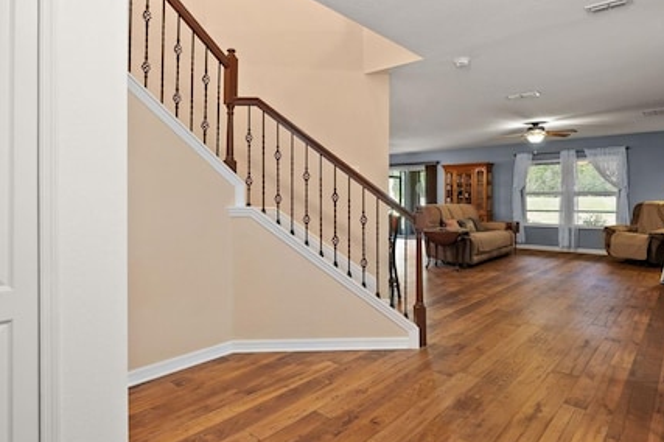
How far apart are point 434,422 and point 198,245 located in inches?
72.9

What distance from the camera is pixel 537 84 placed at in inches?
200

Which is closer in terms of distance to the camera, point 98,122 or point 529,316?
point 98,122

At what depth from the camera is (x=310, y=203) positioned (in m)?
4.44

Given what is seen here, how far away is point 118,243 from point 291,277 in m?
1.73

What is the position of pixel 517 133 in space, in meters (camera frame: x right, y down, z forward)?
(3.65, -1.78, 8.70)

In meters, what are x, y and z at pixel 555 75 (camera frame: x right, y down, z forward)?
(2.41, -1.59, 4.72)

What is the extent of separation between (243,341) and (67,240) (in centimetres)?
197

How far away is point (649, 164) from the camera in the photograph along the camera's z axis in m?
8.92

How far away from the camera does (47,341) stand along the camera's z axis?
1.56 m

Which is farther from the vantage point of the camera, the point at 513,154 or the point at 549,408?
the point at 513,154

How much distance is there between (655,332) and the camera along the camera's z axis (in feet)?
13.3

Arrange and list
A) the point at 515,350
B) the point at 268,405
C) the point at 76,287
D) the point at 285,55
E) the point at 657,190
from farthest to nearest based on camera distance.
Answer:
the point at 657,190, the point at 285,55, the point at 515,350, the point at 268,405, the point at 76,287

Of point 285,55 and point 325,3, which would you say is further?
point 285,55

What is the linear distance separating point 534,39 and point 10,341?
4.06 meters

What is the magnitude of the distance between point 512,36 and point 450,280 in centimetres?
379

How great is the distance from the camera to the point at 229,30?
14.2 ft

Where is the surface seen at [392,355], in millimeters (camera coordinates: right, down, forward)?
(440, 990, 3327)

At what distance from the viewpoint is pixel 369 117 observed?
4.58m

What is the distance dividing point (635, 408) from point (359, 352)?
1678 mm

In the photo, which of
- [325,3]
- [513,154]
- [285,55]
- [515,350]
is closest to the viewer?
[325,3]

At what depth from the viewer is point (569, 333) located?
13.0ft

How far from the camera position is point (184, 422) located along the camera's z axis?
2.29 m
